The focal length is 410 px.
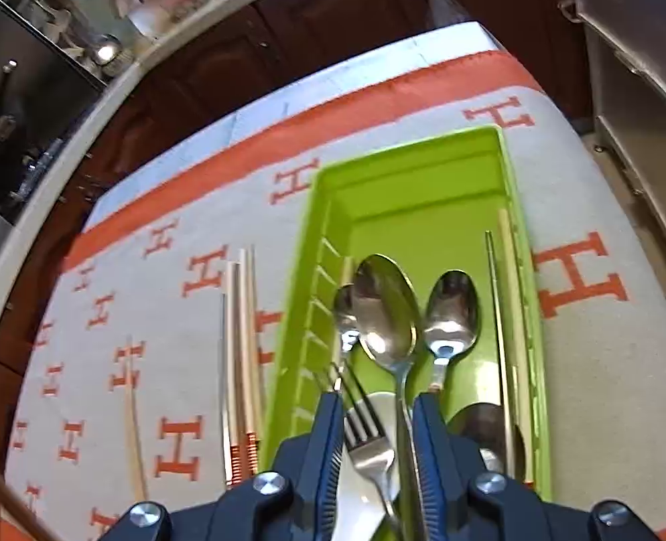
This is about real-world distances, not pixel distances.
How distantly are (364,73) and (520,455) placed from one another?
16.19 inches

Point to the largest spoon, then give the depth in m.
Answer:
(389, 316), 0.200 m

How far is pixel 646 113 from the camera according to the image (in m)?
0.611

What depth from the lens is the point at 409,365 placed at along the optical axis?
0.620 feet

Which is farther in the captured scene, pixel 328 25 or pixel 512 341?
pixel 328 25

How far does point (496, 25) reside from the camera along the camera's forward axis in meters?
0.809

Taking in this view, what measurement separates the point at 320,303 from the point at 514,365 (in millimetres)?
107

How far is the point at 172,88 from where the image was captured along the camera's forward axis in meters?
0.985

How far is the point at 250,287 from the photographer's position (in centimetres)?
29.2

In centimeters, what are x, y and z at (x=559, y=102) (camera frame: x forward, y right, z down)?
(94.6, 61.1, -48.1)

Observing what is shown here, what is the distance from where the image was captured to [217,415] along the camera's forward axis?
24.6cm

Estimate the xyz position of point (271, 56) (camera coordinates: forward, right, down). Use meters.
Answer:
(0.923, -0.164, -0.536)

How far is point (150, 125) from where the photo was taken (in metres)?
0.942

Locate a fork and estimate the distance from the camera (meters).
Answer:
[368, 443], 0.176 meters

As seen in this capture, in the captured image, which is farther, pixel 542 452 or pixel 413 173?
pixel 413 173

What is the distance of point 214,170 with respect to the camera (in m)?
0.445

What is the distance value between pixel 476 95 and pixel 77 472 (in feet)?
1.583

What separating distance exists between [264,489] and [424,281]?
170mm

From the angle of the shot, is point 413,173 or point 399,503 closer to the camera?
point 399,503
